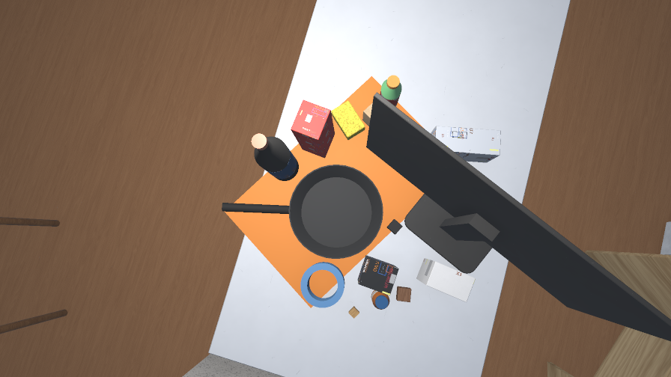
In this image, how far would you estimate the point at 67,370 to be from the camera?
1668 millimetres

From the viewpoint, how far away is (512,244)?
79.2 cm

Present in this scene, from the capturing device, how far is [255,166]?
1.735m

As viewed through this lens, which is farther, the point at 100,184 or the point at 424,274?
the point at 100,184

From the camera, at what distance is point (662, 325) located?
0.587 m

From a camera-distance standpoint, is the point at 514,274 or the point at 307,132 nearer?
the point at 307,132

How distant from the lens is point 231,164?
68.55 inches

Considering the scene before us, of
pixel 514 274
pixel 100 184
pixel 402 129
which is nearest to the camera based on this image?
pixel 402 129

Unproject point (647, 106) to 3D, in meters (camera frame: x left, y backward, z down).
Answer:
(-1.305, -1.692, -0.343)

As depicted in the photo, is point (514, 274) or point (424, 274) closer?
point (424, 274)

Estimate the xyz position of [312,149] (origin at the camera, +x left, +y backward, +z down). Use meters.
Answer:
(0.058, -1.035, -0.099)

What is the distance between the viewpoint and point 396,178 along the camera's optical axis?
3.524ft

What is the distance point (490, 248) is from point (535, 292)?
0.765 m

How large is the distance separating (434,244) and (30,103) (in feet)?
6.150

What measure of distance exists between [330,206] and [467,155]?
1.212 feet

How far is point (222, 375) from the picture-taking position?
0.992 metres

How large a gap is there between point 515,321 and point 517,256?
927 mm

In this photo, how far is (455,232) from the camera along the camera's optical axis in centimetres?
94.9

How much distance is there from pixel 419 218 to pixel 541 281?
31.1cm

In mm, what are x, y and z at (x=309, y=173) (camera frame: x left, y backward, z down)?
(66, -1040, -39)

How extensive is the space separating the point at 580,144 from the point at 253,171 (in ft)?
4.513

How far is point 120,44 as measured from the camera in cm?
182.9

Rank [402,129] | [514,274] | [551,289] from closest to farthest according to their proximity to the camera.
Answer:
1. [402,129]
2. [551,289]
3. [514,274]
